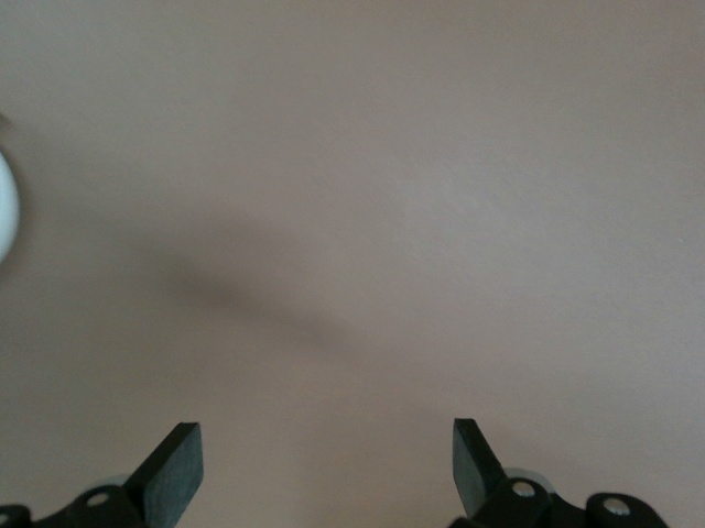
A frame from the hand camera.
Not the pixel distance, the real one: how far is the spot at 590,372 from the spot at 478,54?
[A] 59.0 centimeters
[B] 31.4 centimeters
[B]
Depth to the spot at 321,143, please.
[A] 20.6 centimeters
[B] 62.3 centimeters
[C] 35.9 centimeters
[C]
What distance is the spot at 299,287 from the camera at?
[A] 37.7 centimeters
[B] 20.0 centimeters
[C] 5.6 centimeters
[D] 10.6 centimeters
[A]
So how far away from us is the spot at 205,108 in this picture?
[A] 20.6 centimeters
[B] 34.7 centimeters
[B]
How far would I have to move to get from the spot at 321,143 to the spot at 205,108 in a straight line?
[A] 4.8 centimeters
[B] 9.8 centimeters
[B]
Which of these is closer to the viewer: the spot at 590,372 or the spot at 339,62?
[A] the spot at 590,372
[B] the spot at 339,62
[B]
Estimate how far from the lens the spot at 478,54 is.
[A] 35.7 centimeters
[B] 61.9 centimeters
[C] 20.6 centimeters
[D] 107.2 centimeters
[A]
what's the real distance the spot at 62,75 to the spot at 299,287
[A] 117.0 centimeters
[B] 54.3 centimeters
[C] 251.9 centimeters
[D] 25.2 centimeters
[D]
